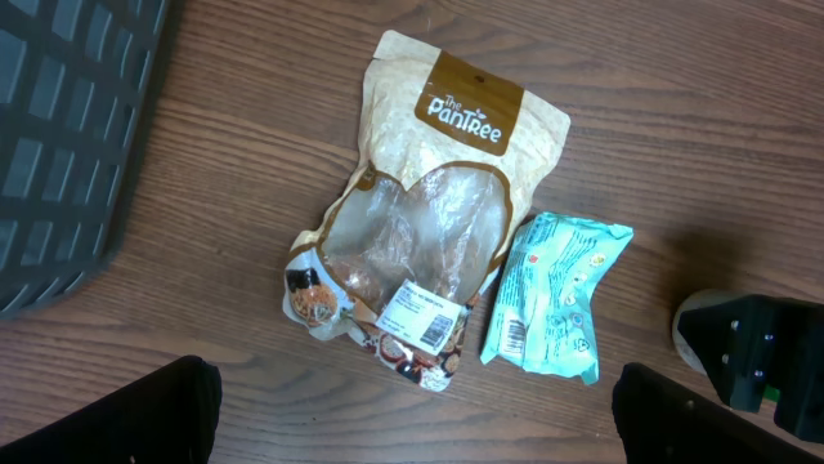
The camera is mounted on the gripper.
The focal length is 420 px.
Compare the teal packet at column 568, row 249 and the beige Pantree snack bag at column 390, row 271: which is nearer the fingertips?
the beige Pantree snack bag
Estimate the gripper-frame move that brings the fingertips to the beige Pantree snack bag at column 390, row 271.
left by 0.014 m, down by 0.072 m and forward by 0.166 m
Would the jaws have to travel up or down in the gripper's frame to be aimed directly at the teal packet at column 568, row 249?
down
